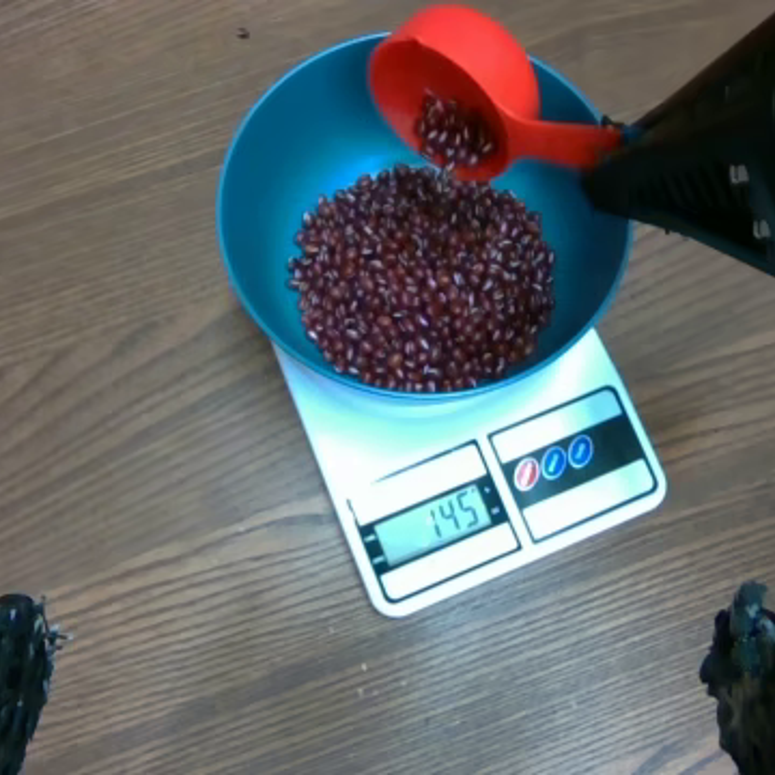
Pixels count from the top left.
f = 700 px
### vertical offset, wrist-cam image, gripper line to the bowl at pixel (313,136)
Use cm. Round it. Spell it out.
Up three centimetres

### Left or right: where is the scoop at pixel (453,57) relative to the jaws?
Right

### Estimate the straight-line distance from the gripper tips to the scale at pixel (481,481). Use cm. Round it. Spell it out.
Twenty-four centimetres

